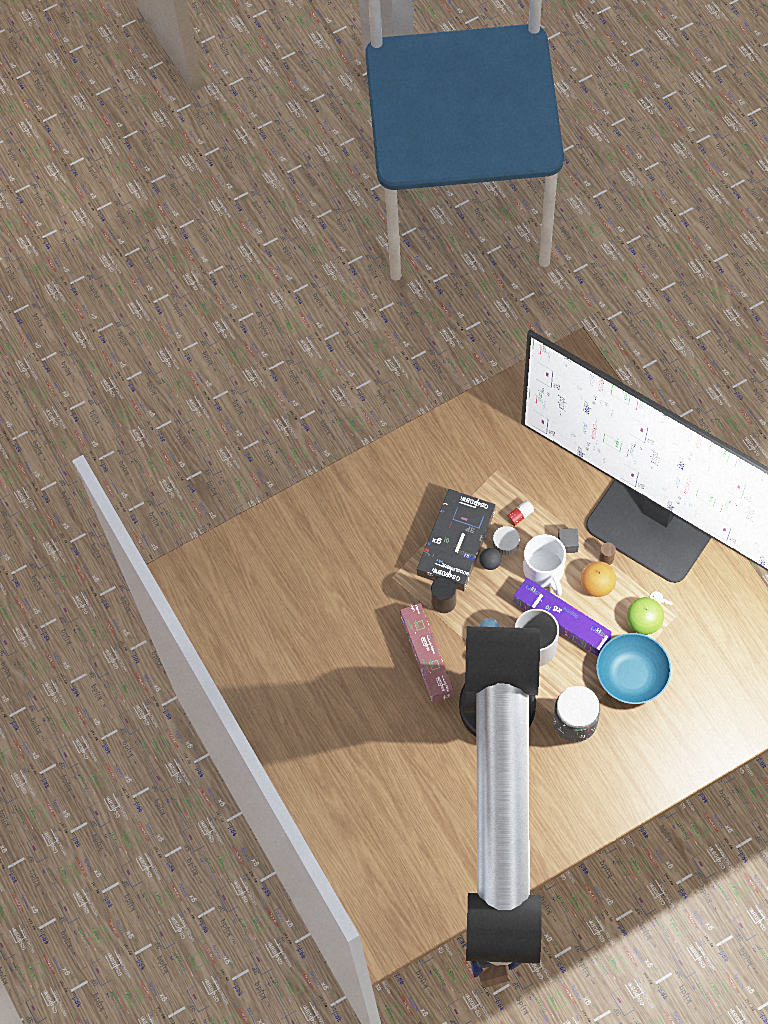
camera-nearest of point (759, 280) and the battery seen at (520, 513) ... The battery seen at (520, 513).
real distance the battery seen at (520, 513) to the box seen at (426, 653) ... 0.34 meters.
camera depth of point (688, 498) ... 3.62 meters.
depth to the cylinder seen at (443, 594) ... 3.70 meters.
